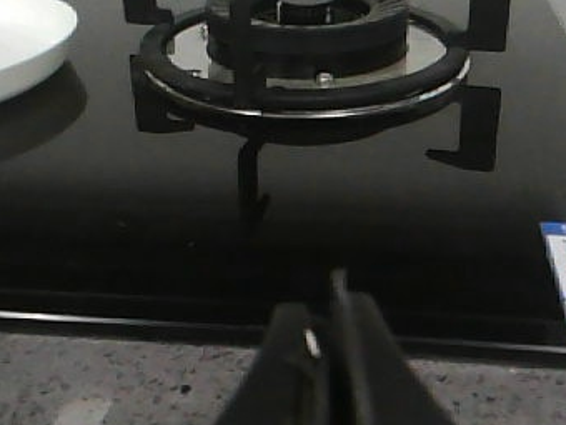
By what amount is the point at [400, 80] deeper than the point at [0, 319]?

about 128 mm

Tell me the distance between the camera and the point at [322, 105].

about 372 mm

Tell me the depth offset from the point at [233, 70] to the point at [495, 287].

about -131 mm

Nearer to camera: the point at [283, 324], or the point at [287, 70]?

the point at [283, 324]

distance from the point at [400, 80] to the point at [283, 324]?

about 294 mm

